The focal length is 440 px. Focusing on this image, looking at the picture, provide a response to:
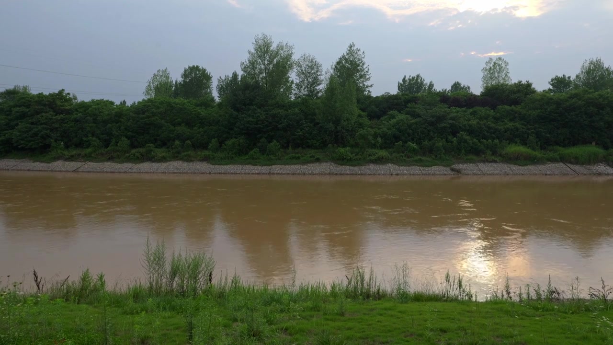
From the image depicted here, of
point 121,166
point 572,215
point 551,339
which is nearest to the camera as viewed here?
point 551,339

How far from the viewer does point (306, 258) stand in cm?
1160

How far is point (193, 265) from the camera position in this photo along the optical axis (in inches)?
295

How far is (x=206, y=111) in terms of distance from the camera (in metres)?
44.1

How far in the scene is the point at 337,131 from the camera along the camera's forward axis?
39.6 metres

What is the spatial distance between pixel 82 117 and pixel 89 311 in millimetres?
41487

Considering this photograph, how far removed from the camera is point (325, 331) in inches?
202

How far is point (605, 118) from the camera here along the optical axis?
1539 inches

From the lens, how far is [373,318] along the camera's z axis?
5.81m

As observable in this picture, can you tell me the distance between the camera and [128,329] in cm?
533

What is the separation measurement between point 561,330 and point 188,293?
5323mm

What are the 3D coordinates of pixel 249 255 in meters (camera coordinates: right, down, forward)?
(-1.57, 2.28, 11.97)

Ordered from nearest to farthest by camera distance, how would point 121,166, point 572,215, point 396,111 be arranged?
point 572,215 < point 121,166 < point 396,111

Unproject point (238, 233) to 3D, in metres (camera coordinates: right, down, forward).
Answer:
(-2.30, 2.07, 14.81)

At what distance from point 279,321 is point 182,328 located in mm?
1237

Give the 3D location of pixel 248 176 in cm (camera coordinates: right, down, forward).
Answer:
(-455, 32, 3416)

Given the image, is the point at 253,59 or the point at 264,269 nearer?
the point at 264,269

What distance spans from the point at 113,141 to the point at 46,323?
3786 cm

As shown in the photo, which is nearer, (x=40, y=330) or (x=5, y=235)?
(x=40, y=330)

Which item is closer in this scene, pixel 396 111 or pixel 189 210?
pixel 189 210

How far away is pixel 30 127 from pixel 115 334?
140 ft

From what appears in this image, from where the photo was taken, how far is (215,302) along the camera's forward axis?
21.6 ft

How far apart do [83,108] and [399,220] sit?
38505 millimetres
